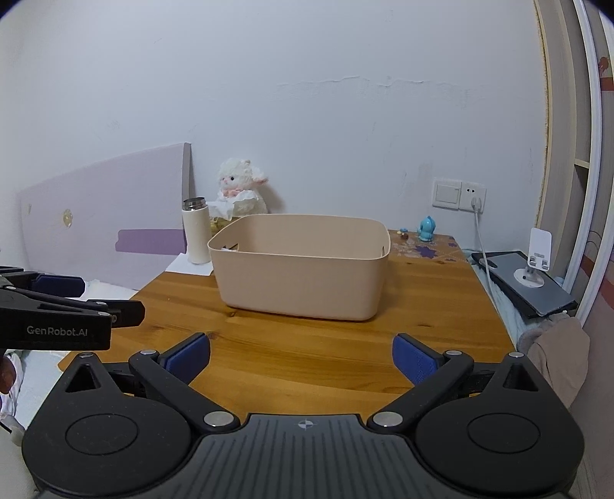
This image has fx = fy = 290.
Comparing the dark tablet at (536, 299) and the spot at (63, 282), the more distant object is the dark tablet at (536, 299).
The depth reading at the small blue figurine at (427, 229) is 749 mm.
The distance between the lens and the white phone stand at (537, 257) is 553 mm.
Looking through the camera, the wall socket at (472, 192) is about 742 mm away.
